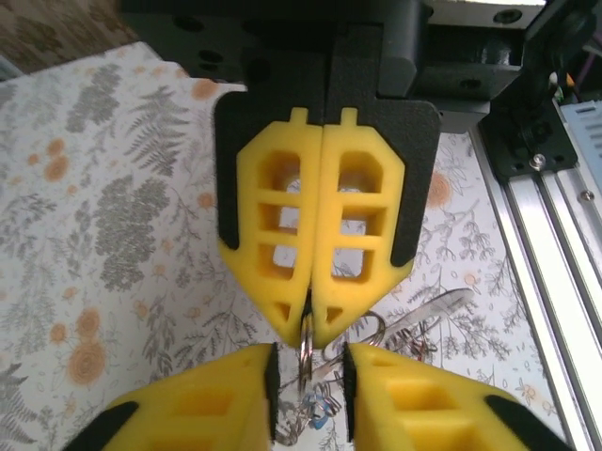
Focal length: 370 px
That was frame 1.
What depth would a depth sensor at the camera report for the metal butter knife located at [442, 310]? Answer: approximately 32.2 centimetres
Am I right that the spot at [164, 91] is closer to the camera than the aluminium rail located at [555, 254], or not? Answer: no
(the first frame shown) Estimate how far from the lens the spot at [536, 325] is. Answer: approximately 30.1 centimetres
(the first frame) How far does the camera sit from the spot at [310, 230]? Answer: approximately 9.3 centimetres
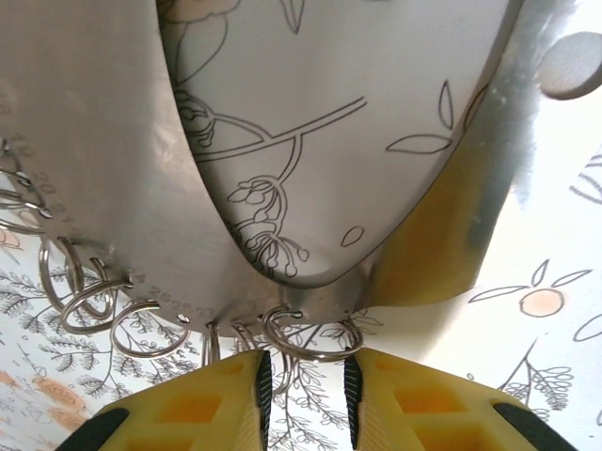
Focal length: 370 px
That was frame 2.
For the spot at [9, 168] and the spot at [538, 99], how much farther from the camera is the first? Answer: approximately 3.5 centimetres
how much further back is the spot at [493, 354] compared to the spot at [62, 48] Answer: approximately 2.0 centimetres
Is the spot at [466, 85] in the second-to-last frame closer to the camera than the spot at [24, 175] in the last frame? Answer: no
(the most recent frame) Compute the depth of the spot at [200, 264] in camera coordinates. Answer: approximately 9.4 centimetres
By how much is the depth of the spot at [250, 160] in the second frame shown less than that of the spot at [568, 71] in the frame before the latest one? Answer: 30.8 centimetres
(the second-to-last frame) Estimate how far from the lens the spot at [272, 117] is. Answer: approximately 8.8 centimetres
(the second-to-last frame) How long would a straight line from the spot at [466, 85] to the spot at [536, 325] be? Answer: approximately 26.9 centimetres
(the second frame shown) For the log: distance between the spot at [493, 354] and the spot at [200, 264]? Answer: approximately 7.6 centimetres
